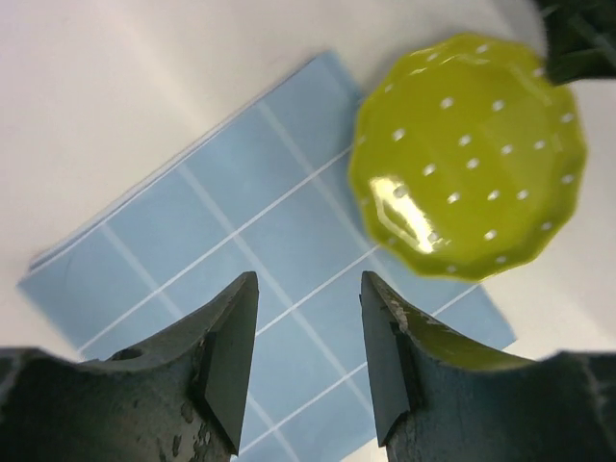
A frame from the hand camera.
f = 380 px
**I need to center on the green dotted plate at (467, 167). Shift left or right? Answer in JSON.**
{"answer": "right"}

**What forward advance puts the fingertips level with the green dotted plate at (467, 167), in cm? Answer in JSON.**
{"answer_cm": 15.6}

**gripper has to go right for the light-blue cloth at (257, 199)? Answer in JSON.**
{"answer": false}

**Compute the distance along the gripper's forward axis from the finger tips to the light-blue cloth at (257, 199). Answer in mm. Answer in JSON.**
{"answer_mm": 139}

